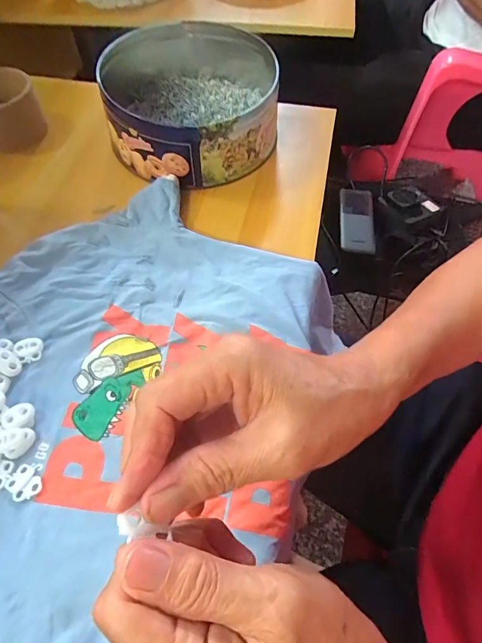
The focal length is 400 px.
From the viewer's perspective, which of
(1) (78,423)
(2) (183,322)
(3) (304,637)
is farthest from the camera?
(2) (183,322)

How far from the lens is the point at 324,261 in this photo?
599 mm

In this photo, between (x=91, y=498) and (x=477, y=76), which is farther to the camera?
(x=477, y=76)

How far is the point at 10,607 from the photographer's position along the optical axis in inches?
9.40

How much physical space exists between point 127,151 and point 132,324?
0.634 ft

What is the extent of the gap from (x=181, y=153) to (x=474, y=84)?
545 millimetres

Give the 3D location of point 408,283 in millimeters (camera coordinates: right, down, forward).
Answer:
(249, -57, 602)

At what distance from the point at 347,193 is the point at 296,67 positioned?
270 millimetres

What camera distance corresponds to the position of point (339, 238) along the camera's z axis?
0.618 metres

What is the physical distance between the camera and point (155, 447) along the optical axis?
164mm

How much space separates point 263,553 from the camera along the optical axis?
0.252 metres

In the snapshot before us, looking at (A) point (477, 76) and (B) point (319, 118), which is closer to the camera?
(B) point (319, 118)

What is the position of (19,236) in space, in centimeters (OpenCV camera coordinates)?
(-22.7, -8.7, 41.5)

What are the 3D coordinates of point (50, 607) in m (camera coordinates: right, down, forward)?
(-0.113, 0.169, 0.239)

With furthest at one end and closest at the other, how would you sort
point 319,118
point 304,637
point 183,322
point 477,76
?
point 477,76 > point 319,118 > point 183,322 > point 304,637

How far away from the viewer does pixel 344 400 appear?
0.185 metres

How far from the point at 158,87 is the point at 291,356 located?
447 mm

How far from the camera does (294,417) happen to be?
0.172m

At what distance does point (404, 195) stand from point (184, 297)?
447 mm

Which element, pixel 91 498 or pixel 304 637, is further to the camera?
pixel 91 498

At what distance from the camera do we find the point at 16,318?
34.0cm

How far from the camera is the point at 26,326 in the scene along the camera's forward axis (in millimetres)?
337
